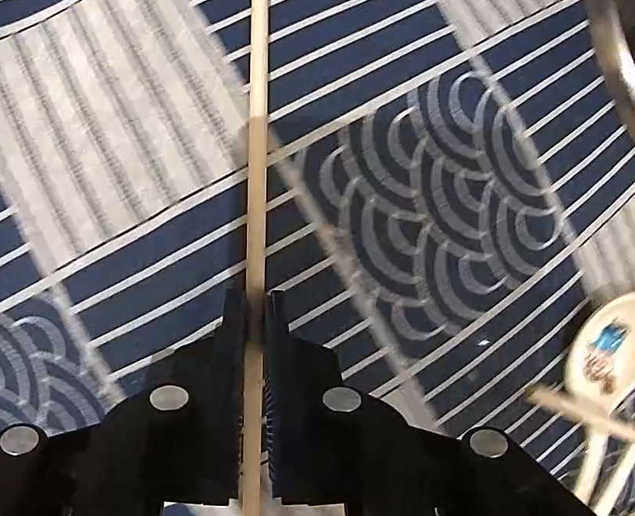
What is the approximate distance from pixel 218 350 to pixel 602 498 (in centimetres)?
17.7

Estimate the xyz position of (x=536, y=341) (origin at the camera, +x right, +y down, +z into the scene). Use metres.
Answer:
(0.073, 0.029, 0.147)

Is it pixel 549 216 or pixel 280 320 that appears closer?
pixel 280 320

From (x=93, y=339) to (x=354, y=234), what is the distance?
77 mm

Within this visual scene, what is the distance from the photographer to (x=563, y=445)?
0.15 metres

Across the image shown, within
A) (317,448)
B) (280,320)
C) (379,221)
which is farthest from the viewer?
(379,221)

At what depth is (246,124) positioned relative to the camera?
12.5 cm

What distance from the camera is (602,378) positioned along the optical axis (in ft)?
0.49

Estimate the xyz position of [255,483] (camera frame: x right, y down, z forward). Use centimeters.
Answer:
(-1.6, 6.7, 12.9)

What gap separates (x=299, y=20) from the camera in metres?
0.13

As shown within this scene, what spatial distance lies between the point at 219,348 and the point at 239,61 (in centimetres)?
7.8

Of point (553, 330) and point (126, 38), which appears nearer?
point (126, 38)

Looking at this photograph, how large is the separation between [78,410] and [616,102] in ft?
0.70

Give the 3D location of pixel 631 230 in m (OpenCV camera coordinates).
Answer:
(0.122, -0.005, 0.155)

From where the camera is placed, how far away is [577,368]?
146 millimetres

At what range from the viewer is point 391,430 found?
0.255 ft

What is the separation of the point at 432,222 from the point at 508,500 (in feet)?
0.29

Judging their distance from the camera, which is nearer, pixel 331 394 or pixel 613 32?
pixel 331 394

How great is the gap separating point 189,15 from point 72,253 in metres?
0.07

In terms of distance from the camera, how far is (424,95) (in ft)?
0.44

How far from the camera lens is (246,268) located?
125 mm

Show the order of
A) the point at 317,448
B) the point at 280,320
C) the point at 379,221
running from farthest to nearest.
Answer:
the point at 379,221
the point at 280,320
the point at 317,448

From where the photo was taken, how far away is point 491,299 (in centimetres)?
14.2
